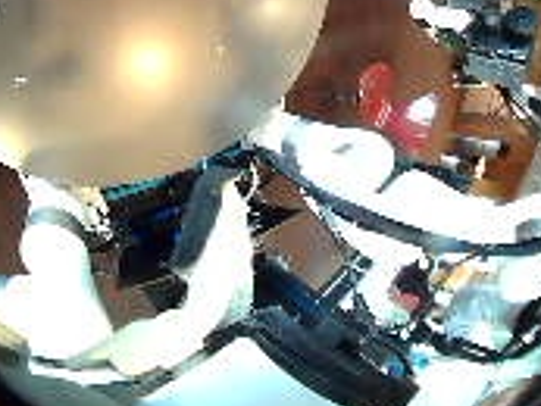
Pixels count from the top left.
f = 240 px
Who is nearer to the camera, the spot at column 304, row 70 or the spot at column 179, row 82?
The spot at column 179, row 82 is in front.
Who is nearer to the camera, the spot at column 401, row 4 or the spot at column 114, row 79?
The spot at column 114, row 79 is in front.
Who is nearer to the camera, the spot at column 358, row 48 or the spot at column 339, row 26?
The spot at column 339, row 26 is in front.
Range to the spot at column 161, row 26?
Somewhere near 0.9 feet.
